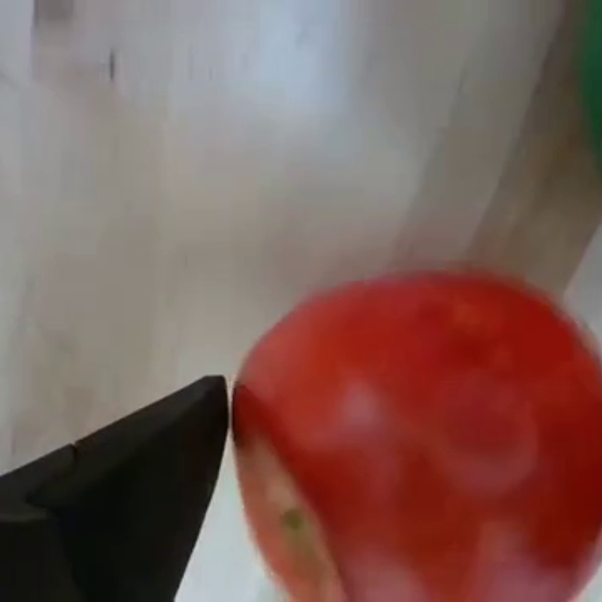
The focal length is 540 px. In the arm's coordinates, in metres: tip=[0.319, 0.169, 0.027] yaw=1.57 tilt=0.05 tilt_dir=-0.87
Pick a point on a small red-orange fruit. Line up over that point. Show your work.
Small red-orange fruit: at (430, 438)
Where the gripper would land: (419, 401)
Gap right in the image ≈ 0.001 m
Gap up in the image ≈ 0.010 m (measured parallel to the ground, though from here the point appears below the landing spot)
Image right, in the arm's axes = (cos(yaw), sin(yaw)) = (cos(1.57), sin(1.57)) = (0.001, 1.000)
Image up, in the arm's axes = (-sin(yaw), cos(yaw)) = (-1.000, 0.001)
Move = gap right × image right + gap up × image up = 0.001 × (0.001, 1.000) + 0.010 × (-1.000, 0.001) = (-0.010, 0.001) m
Goal = tip + move = (0.319, 0.169) + (-0.010, 0.001) = (0.309, 0.170) m
Length of the move = √((-0.010)² + 0.001²) = 0.010 m
Lined up before the move (within 0.02 m)? 0.010 < 0.02, so yes
